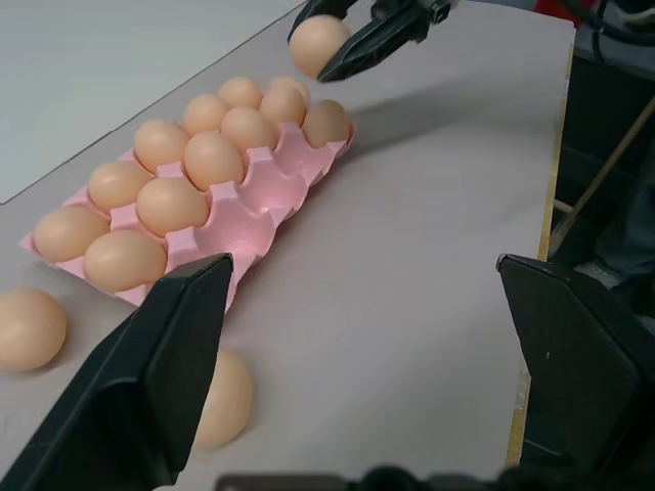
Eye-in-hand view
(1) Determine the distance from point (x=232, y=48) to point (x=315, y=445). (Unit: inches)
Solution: About 17.6 inches apart.
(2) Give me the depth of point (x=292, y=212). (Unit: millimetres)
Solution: The camera is 264 millimetres from point (x=292, y=212).
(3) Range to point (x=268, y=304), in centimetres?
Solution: Its depth is about 25.0 centimetres.
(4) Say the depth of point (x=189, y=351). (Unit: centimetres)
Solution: 7.4 centimetres.
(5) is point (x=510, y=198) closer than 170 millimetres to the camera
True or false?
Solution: false
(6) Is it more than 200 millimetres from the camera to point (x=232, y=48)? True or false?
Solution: true
